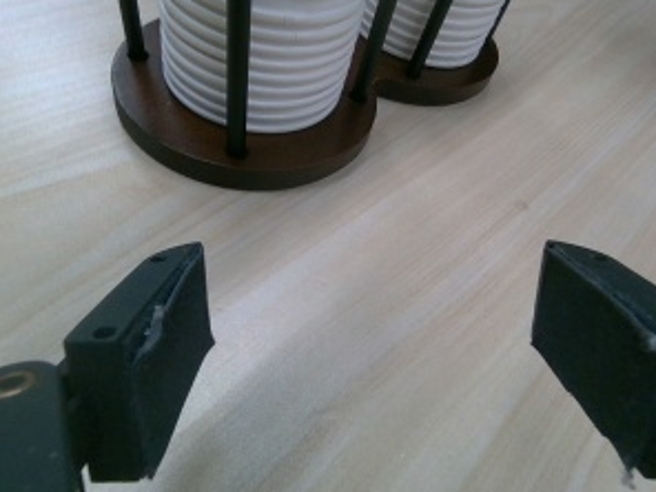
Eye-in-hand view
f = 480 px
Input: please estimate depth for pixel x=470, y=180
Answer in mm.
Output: 208
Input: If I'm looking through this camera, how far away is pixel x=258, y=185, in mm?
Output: 173
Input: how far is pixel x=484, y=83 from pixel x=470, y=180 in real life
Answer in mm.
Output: 66
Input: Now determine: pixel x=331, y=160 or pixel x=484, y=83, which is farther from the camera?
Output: pixel x=484, y=83
